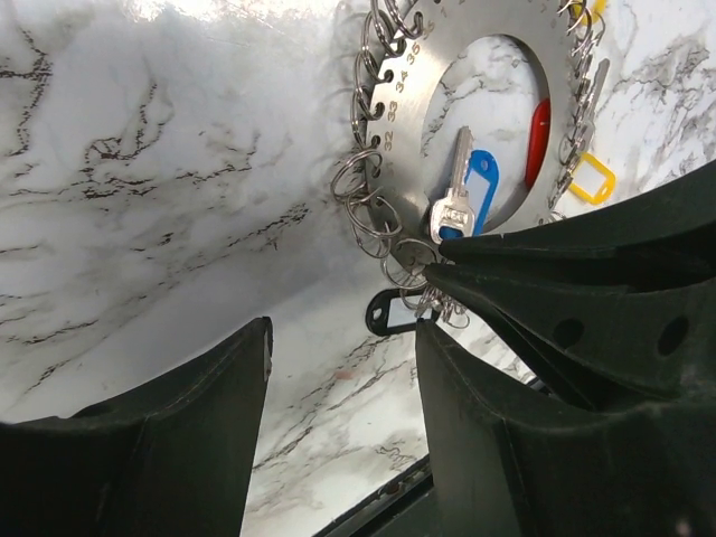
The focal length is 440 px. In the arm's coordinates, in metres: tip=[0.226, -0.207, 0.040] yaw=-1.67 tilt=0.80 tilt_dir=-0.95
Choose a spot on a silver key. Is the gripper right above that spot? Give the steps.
Silver key: pixel (453, 213)
Going straight down, the gripper lands at: (300, 300)
Error right in the image ≈ 0.074 m
Error up in the image ≈ 0.025 m
Image right, in the arm's axes = (cos(yaw), sin(yaw)) = (cos(-1.67), sin(-1.67)) = (-0.099, -0.995)
Image up, in the arm's axes = (-sin(yaw), cos(yaw)) = (0.995, -0.099)
Move = error right × image right + error up × image up = 0.074 × (-0.099, -0.995) + 0.025 × (0.995, -0.099) = (0.018, -0.076) m
Goal = tip + move = (0.226, -0.207) + (0.018, -0.076) = (0.244, -0.283) m
Distance to move = √(0.018² + (-0.076)²) = 0.078 m
Lined up (within 0.02 m)? 0.078 ≥ 0.02, so no
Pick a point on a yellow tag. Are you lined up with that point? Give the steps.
Yellow tag: pixel (605, 190)
Going straight down, the gripper lands at: (300, 300)
Error right in the image ≈ 0.232 m
Error up in the image ≈ 0.016 m
Image right, in the arm's axes = (cos(yaw), sin(yaw)) = (cos(-1.67), sin(-1.67)) = (-0.099, -0.995)
Image up, in the arm's axes = (-sin(yaw), cos(yaw)) = (0.995, -0.099)
Move = error right × image right + error up × image up = 0.232 × (-0.099, -0.995) + 0.016 × (0.995, -0.099) = (-0.007, -0.232) m
Goal = tip + move = (0.226, -0.207) + (-0.007, -0.232) = (0.219, -0.439) m
Distance to move = √((-0.007)² + (-0.232)²) = 0.232 m
Lined up (within 0.02 m)? 0.232 ≥ 0.02, so no
